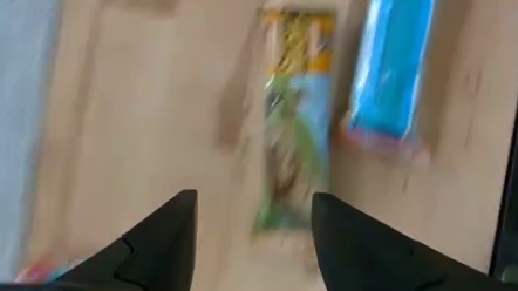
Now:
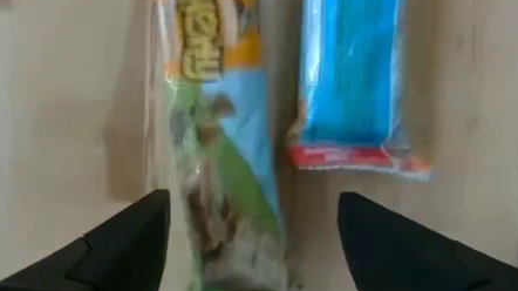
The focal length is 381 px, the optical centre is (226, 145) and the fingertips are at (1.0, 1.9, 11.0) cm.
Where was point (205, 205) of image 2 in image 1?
[279, 157]
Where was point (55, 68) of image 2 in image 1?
[196, 60]
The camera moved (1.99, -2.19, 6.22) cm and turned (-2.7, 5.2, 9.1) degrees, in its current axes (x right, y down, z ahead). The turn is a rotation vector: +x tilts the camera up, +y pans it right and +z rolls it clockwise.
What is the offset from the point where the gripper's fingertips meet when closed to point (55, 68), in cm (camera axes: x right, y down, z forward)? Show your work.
In image 1: (196, 60)
Lens distortion: small
Without the rotation = (196, 60) rotated by (2.7, -5.2, -9.1) degrees = (146, 49)
Parallax in x = 146 - 55 = 91 px
Pixels from centre = 146 - 226 = -80 px
Depth = (focal length · move right - pixels from centre · move ahead) / parallax = (381 · 1.99 - (-80) · 6.22) / 91 = (758.19 - (-497.6)) / 91 = 1255.79 / 91 = 13.8 cm
Right of the camera = (x - centre x) · depth / focal length = (55 - 226) · 13.8 / 381 = -6.2 cm
Down from the camera = (y - centre y) · depth / focal length = (68 - 145) · 13.8 / 381 = -2.8 cm
From the fingertips = (right, down, depth) - fingertips = (-6.2, -2.8, 13.8) - (1.0, 1.9, 11.0) = (-7.2, -4.7, 2.8) cm
Would closing now pinch that exact spot? no
